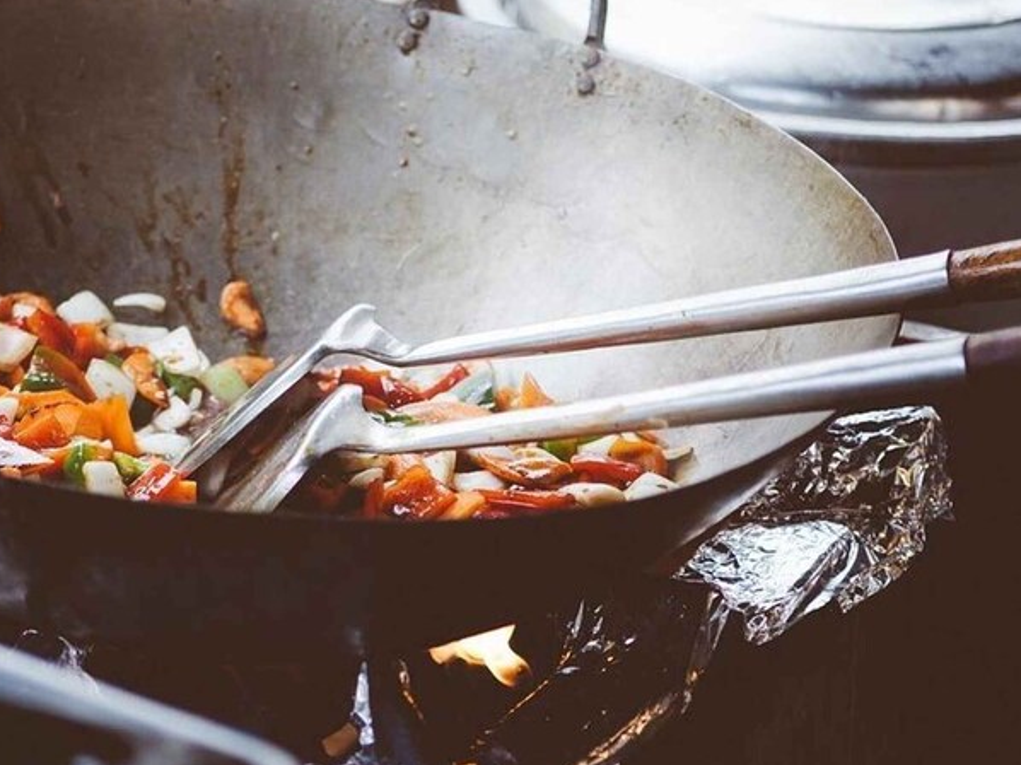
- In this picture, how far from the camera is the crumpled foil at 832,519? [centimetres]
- About 96.1 cm
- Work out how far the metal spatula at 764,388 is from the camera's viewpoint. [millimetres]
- About 749 mm
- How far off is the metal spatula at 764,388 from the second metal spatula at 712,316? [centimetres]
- About 7.5 cm
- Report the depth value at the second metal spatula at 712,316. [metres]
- About 0.820 m
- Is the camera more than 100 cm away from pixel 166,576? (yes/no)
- No
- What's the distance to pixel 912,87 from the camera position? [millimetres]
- About 1086 mm
